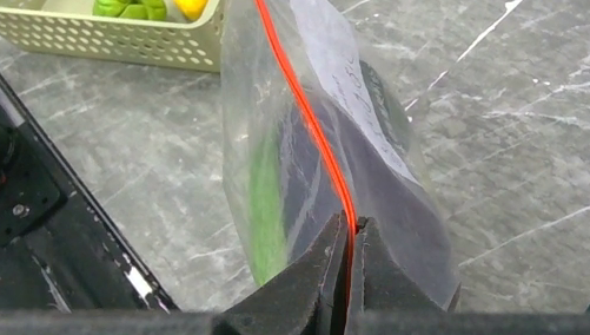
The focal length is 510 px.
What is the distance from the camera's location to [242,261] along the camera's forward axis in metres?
0.445

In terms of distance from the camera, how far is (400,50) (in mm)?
492

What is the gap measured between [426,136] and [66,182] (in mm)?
348

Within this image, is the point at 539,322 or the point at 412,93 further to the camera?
the point at 412,93

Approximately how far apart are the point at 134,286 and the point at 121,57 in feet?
0.795

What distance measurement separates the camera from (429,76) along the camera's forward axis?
471mm

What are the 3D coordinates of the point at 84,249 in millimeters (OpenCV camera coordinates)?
(-185, 73, 490)

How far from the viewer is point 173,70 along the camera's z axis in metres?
0.556

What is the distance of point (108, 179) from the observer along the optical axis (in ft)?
1.701

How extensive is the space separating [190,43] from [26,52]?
247 mm

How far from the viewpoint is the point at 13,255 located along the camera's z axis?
19.86 inches

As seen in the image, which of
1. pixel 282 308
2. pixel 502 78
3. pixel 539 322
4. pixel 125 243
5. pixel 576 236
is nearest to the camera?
pixel 539 322

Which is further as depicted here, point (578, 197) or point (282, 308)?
point (578, 197)

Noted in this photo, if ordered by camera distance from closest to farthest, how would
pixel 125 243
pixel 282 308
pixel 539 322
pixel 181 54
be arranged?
1. pixel 539 322
2. pixel 282 308
3. pixel 125 243
4. pixel 181 54

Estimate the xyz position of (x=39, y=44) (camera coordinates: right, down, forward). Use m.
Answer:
(-0.271, -0.133, 0.592)

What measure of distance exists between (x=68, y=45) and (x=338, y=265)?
54.6 centimetres

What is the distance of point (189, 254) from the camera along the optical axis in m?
0.462

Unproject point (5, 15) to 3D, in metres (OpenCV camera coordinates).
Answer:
(-0.280, -0.149, 0.545)

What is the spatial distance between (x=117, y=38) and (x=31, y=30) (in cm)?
10.4

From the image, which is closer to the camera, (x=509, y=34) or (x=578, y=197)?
(x=578, y=197)

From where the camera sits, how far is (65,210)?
514 millimetres

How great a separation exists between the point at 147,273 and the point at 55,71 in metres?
0.270

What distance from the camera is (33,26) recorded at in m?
0.552
